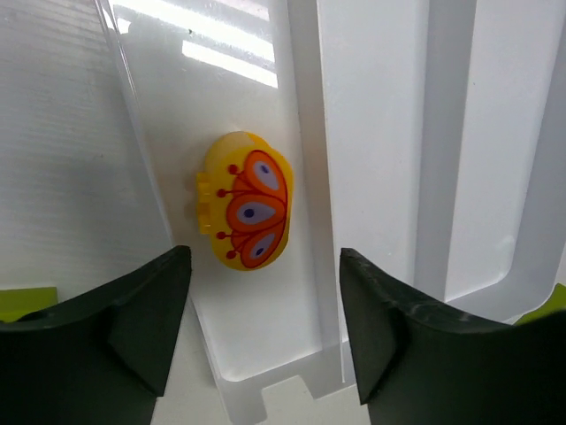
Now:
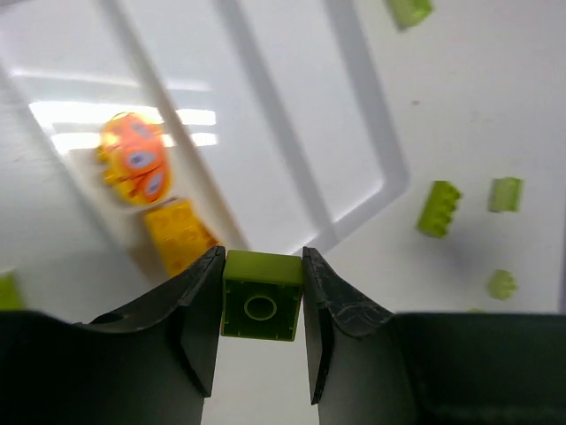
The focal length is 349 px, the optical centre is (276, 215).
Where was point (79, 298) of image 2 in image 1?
hidden
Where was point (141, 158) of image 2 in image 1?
[255, 212]
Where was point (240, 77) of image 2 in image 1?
[410, 112]
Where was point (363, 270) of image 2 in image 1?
hidden
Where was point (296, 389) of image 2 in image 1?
out of view
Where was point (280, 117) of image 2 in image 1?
[433, 175]
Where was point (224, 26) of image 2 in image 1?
[420, 35]
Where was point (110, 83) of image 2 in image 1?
[243, 82]
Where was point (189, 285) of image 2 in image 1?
on the gripper
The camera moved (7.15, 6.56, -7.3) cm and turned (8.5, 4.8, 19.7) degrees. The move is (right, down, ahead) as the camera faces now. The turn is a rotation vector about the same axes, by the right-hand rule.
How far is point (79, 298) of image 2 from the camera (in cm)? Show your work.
Same point in image 1: hidden, so can't triangulate
Depth by eye ≈ 25.4 cm
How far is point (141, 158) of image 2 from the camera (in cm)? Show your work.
Same point in image 1: (255, 212)
Lens distortion: small
With the camera's turn undone = (255, 212) rotated by (-8.5, -4.8, -19.7) degrees = (235, 276)
Parallax in y = 276 - 158 = 118 px
Pixels from centre = 276 - 215 = 61 px
Depth = (focal length · move down - pixels from centre · move ahead) / parallax = (349 · 6.56 - 61 · (-7.3)) / 118 = (2289.44 - (-445.3)) / 118 = 2734.74 / 118 = 23.2 cm
